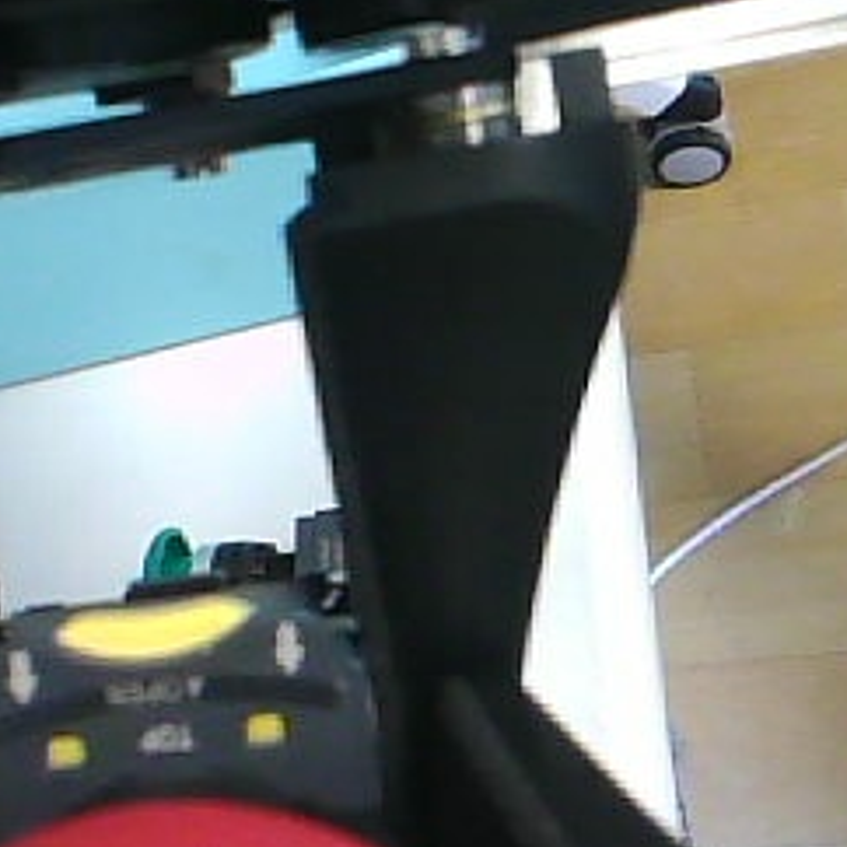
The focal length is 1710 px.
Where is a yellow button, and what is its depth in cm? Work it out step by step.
Location: (155, 631)
Edge pixels: (65, 643), (242, 622)
Size in the image = sqrt((242 - 65)**2 + (643 - 622)**2) = 178 px
True size ~ 1.2 cm
Depth = focal length * true size / size in the image = 1710 * 1.2 / 178 = 11.5 cm
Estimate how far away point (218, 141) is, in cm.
11.4
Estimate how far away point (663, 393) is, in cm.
122.2
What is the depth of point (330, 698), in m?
0.110
